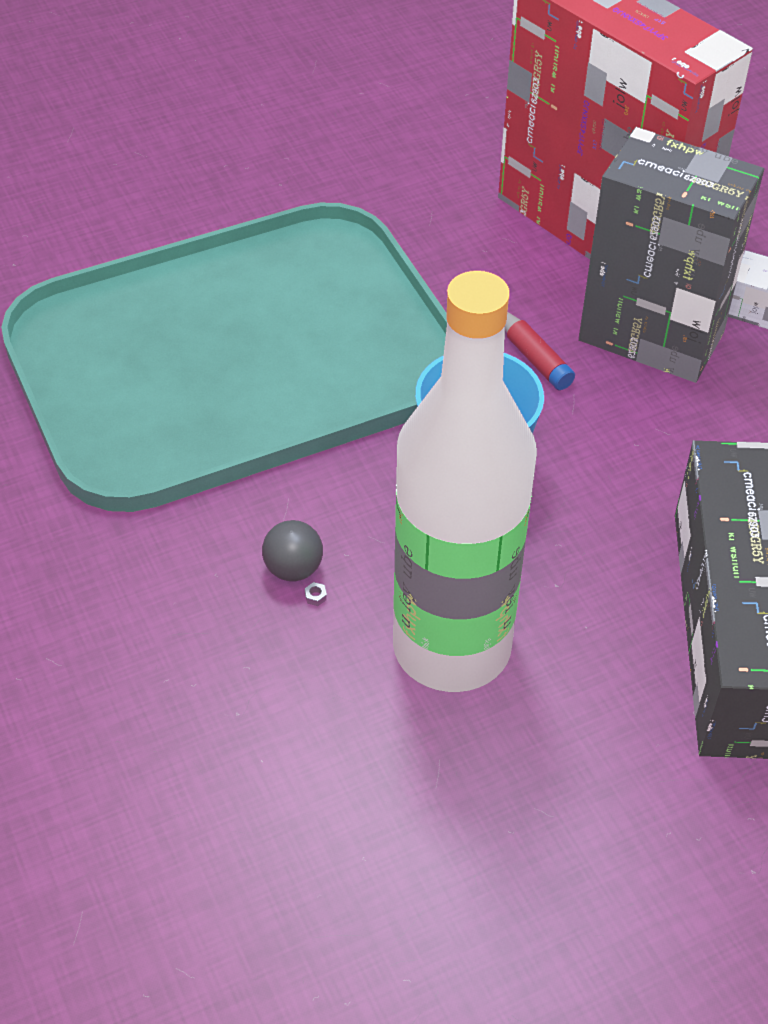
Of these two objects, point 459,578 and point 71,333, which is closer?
point 459,578

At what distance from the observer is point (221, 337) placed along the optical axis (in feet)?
3.807

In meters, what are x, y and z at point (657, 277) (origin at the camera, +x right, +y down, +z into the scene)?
(0.190, -0.163, 1.085)

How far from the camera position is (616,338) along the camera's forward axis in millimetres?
1144

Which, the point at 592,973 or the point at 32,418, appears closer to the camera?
the point at 592,973

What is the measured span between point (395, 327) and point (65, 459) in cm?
26.5

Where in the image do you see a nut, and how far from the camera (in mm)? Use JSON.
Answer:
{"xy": [317, 589], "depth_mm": 1015}

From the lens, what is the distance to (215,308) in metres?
1.180

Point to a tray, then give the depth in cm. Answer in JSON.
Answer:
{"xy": [223, 354], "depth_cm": 114.9}

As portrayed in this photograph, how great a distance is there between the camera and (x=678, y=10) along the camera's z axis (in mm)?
1090

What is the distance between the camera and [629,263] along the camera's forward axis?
3.568 ft

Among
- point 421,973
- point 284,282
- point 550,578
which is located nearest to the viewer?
point 421,973

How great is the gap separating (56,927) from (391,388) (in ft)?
1.487

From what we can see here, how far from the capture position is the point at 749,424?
1.114 metres

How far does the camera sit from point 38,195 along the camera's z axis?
1.265m

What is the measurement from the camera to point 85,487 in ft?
3.449

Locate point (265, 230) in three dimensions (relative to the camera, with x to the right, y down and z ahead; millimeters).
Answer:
(-94, -222, 1233)

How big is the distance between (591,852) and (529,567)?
0.207 meters

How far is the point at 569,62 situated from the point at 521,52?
0.049m
